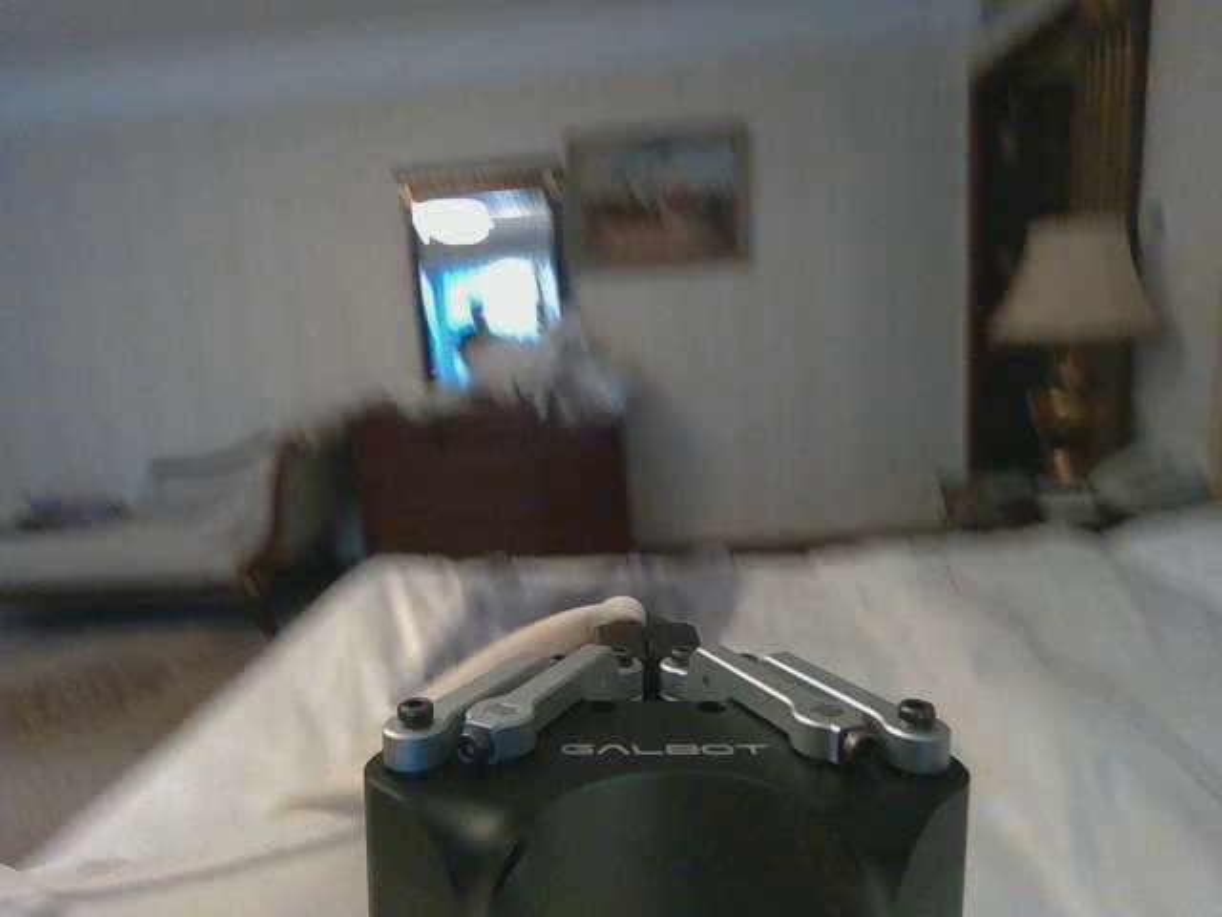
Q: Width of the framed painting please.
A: 0.77 m
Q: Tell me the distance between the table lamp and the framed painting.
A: 1.87 m
